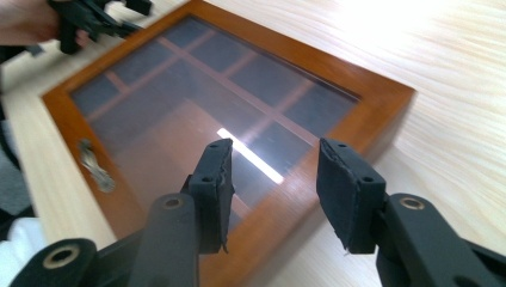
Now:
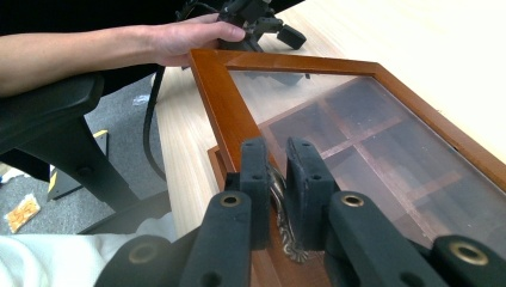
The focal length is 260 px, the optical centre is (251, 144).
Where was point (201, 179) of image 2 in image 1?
[58, 143]
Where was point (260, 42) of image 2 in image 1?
[114, 17]
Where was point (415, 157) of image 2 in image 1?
[227, 48]
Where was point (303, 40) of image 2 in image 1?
[149, 4]
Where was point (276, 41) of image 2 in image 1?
[129, 13]
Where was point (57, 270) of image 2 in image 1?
out of view
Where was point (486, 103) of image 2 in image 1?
[294, 19]
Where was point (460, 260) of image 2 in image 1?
on the gripper
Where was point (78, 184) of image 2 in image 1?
out of view
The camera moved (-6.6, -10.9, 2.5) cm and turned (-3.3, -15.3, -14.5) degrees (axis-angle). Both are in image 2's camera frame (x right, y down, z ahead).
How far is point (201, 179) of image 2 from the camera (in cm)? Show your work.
Match in image 1: (58, 143)
Lens distortion: small
Corrected for the turn = (58, 143) rotated by (3.3, 15.3, 14.5) degrees = (155, 95)
Shift in y = 95 - 179 = -84 px
Pixels from centre = 95 - 144 = -49 px
Depth = (focal length * move down - pixels from centre * move ahead) / shift = (260 * (-10.9) - (-49) * 2.5) / (-84) = (-2834 - (-122.5)) / (-84) = -2711.5 / (-84) = 32.3 cm
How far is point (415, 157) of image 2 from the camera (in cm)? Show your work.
Match in image 1: (227, 48)
Lens distortion: small
Corrected for the turn = (227, 48) rotated by (3.3, 15.3, 14.5) degrees = (325, 34)
Shift in y = 34 - 157 = -123 px
Pixels from centre = 34 - 144 = -110 px
Depth = (focal length * move down - pixels from centre * move ahead) / shift = (260 * (-10.9) - (-110) * 2.5) / (-123) = (-2834 - (-275)) / (-123) = -2559 / (-123) = 20.8 cm
